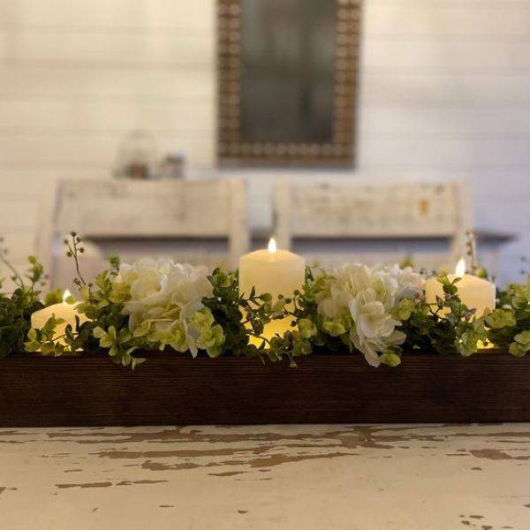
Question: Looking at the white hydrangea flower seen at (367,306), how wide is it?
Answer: About 4.6 in.

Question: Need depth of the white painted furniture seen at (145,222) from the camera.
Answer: That's 67.5 in.

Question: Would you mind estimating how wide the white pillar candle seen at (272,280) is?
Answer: Somewhere near 3.0 in.

